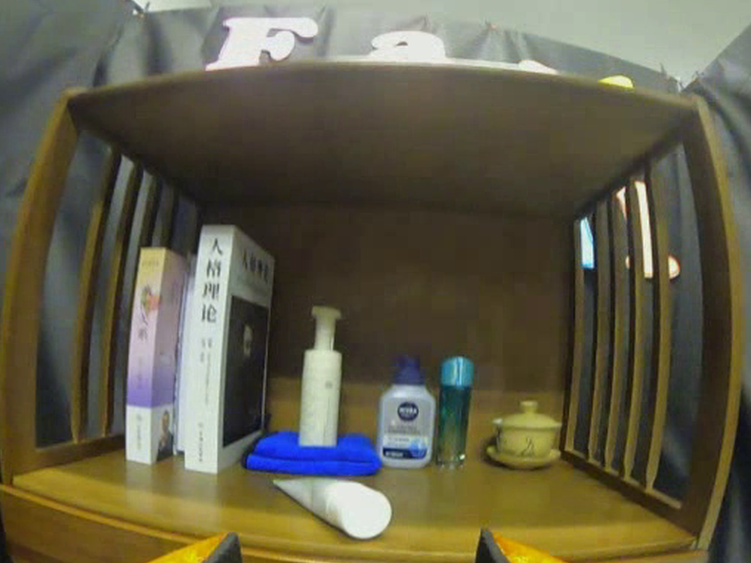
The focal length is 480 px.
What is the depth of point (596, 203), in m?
0.53
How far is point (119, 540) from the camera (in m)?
0.28
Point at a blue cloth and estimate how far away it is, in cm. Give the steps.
Location: (278, 454)
Endpoints: (250, 451), (377, 456)
Apparent size = √((377 − 250)² + (456 − 451)²) = 127 px
Actual size ≈ 12.8 cm
Distance from the camera = focal length × actual size ÷ apparent size = 480 × 12.8 ÷ 127 = 48.4 cm
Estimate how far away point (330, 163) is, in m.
0.49
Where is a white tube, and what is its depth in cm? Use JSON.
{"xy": [351, 506], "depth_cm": 29.5}
